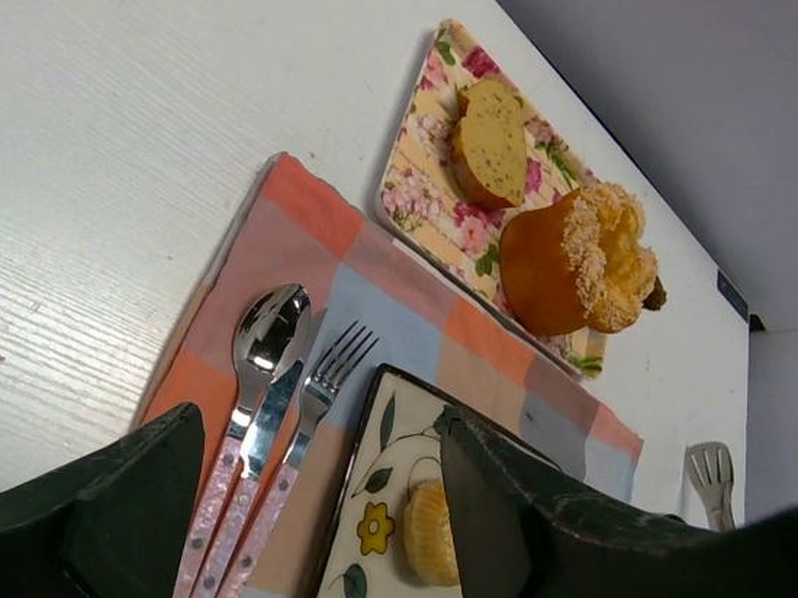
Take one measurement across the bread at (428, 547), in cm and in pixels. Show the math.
Real span ≈ 6.2 cm
Opposite edges: (418, 484), (434, 585)
Span in the image = √((434 − 418)² + (585 − 484)²) = 102 px
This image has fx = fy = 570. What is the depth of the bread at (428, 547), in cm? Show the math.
Depth = focal length × real span ÷ span in the image = 570 × 6.2 ÷ 102 = 34.6 cm
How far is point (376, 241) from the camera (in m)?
0.395
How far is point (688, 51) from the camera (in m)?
0.562
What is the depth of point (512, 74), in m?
0.540
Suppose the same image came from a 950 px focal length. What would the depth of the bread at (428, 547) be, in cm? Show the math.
Depth = focal length × real span ÷ span in the image = 950 × 6.2 ÷ 102 = 57.7 cm
